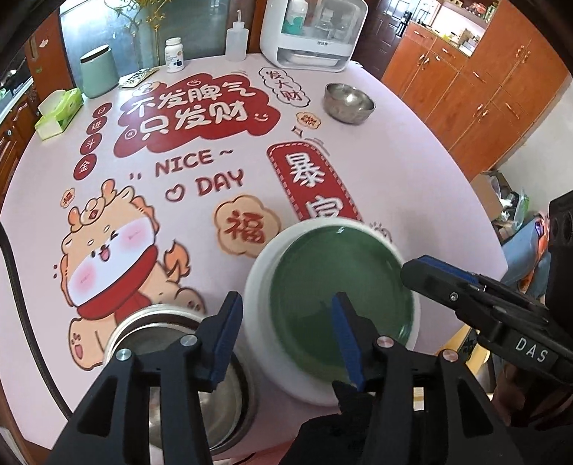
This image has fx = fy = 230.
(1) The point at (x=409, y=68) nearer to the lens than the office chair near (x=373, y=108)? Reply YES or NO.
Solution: This image doesn't seem to have an office chair in it.
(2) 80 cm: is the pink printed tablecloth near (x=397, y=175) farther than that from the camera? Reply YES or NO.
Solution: NO
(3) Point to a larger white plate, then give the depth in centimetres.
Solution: (x=260, y=286), 23.6 cm
